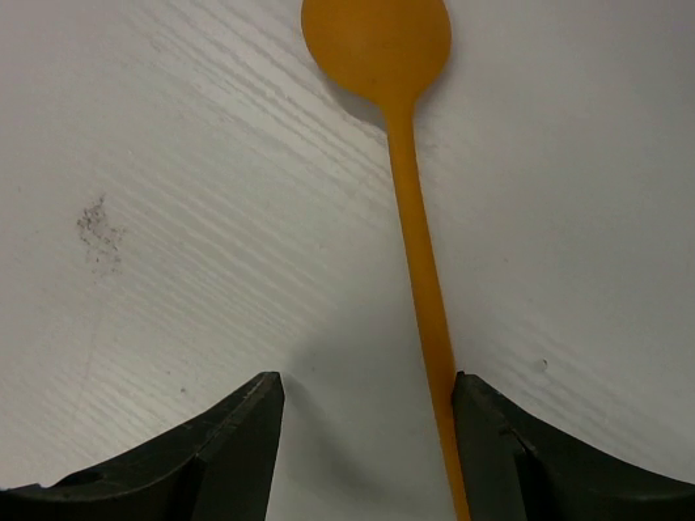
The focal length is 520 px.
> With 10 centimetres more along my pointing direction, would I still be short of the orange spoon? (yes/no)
no
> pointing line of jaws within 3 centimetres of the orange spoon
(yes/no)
no
